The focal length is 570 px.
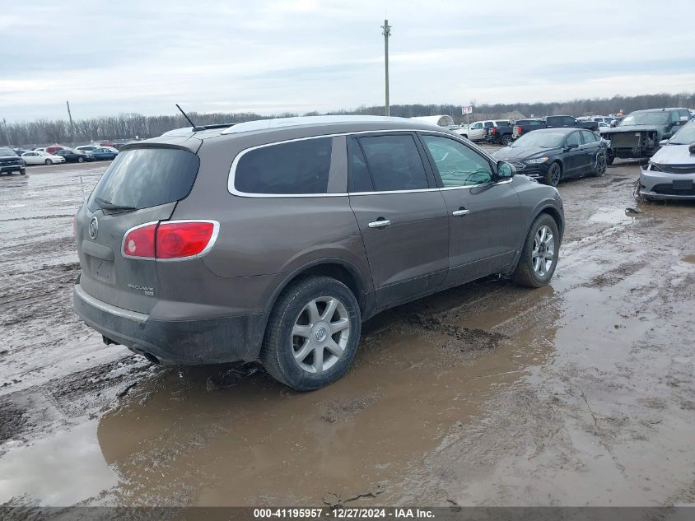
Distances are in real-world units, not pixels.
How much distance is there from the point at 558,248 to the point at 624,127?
14631 millimetres

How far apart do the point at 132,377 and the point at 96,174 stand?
91.4 ft

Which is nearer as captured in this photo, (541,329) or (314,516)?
(314,516)

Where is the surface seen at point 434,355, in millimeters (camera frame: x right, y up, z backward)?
(689, -751, -4488)

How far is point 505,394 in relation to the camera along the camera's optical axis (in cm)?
383

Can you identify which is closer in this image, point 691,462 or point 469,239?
point 691,462

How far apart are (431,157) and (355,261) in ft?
4.47

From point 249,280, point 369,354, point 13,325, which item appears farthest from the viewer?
point 13,325

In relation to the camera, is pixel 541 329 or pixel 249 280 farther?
pixel 541 329

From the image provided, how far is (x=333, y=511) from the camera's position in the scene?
9.11 feet

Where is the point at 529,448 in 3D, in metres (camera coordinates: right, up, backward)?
(1.03, -1.06, -3.20)

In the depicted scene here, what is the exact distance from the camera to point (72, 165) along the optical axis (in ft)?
140

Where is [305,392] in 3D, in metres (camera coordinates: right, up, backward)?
(-0.29, -0.92, -3.94)

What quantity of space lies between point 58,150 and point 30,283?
164 ft

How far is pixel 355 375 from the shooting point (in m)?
4.20

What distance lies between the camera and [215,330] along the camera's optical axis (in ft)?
11.3

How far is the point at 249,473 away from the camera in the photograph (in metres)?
3.08

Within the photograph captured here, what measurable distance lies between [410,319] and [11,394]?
3.26 m

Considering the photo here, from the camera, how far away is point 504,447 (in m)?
3.23

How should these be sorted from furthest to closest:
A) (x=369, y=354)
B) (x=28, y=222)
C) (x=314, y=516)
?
(x=28, y=222) > (x=369, y=354) > (x=314, y=516)

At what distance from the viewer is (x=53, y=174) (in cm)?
3047

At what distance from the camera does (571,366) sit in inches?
166

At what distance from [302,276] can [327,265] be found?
233 mm
